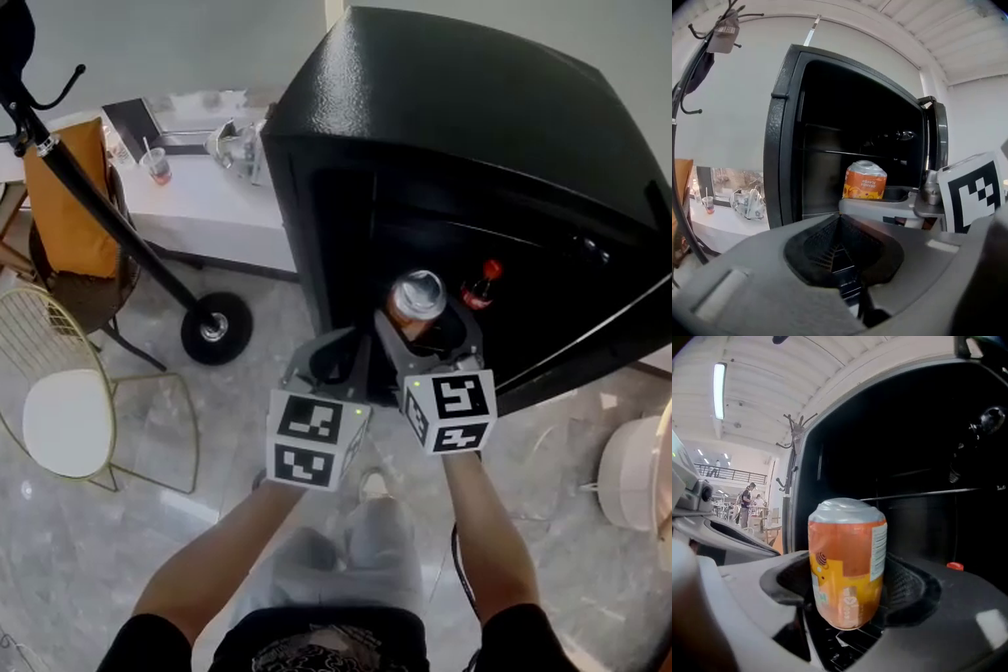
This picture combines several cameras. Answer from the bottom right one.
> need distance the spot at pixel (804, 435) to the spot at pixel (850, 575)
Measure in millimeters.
Around 259 millimeters.
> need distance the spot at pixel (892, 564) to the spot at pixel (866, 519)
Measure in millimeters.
Around 42 millimeters.
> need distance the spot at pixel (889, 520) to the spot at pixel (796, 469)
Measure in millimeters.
Around 341 millimeters.
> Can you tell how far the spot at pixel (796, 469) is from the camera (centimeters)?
Around 18.3 centimeters.
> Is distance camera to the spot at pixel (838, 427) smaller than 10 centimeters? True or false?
False.
